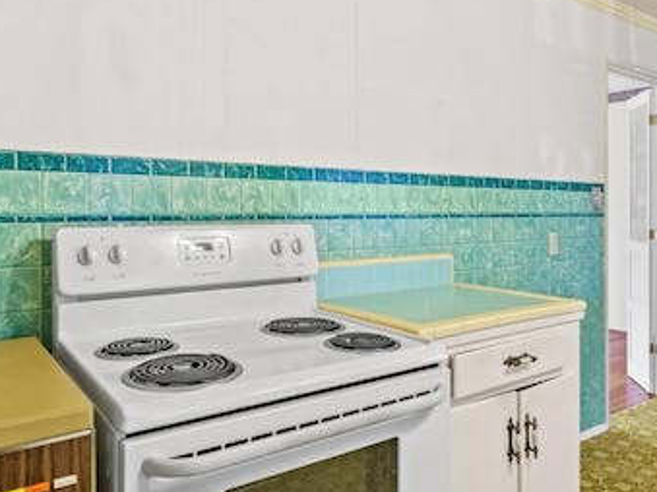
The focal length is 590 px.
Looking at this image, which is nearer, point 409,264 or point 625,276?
point 409,264

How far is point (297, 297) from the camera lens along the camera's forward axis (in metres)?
1.81

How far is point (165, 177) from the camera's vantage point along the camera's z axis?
169 cm

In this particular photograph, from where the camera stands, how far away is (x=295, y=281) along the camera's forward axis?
5.94 ft

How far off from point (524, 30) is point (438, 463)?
2.05 meters

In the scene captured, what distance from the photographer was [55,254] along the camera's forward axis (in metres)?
1.42

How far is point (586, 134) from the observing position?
9.92 ft

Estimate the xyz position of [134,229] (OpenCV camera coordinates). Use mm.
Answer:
(-497, -45, 1524)

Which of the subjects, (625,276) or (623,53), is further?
(625,276)

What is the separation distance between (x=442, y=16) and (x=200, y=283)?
4.95ft

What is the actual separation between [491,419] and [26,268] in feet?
4.26

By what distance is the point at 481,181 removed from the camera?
8.36 feet

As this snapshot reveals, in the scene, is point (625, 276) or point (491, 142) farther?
point (625, 276)

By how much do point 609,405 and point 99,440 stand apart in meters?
3.27

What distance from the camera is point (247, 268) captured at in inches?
66.9

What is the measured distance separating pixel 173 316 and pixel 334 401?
57 centimetres

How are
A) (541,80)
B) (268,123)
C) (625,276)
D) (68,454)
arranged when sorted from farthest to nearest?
(625,276) > (541,80) > (268,123) > (68,454)

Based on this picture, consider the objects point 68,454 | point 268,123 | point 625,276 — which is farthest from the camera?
point 625,276

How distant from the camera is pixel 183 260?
62.3 inches

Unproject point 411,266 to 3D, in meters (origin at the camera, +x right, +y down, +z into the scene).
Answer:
(0.31, 0.07, 2.24)

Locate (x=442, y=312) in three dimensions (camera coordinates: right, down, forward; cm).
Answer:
(33, 19, 173)

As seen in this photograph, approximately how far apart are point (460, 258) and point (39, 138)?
164 centimetres

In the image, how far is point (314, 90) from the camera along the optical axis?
6.52 ft
